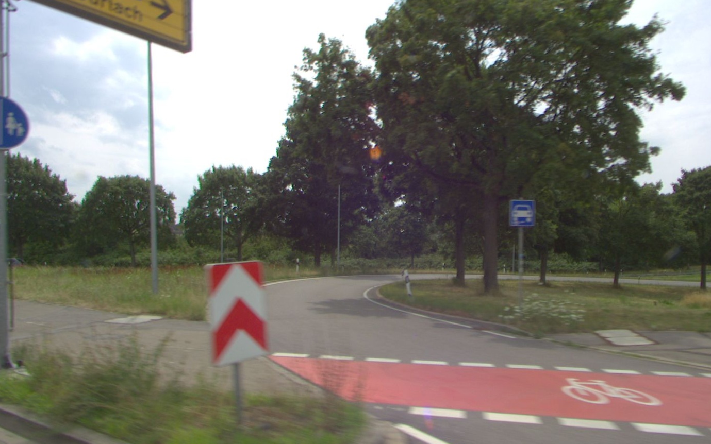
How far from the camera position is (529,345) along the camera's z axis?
9658 millimetres

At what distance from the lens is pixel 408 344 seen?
922cm

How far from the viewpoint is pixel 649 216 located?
155 ft

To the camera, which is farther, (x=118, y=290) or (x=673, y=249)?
(x=673, y=249)

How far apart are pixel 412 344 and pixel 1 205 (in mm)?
56856

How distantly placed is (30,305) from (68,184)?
5291 cm

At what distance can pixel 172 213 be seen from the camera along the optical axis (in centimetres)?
6189

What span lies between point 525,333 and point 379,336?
3.33m

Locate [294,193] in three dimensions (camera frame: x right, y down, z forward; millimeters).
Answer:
(-5122, -2279, 43546)

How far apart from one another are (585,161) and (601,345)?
282 inches

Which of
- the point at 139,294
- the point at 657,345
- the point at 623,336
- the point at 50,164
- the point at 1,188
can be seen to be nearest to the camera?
the point at 657,345

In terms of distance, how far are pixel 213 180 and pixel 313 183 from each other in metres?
16.8

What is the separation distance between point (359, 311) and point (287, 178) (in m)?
30.0

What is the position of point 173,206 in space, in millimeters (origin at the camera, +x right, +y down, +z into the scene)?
(-22016, -1740, 63743)

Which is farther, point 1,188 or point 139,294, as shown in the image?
point 1,188

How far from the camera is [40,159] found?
57.2 m

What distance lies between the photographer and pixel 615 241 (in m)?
47.9

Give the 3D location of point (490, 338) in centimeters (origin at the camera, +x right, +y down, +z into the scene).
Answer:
(285, 236, 1043)

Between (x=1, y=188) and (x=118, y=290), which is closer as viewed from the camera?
(x=118, y=290)

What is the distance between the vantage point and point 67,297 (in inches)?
555

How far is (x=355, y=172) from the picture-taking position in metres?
19.8

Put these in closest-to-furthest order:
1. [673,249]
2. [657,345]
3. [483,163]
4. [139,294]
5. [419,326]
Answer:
[657,345]
[419,326]
[139,294]
[483,163]
[673,249]

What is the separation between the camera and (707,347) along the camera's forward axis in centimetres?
874
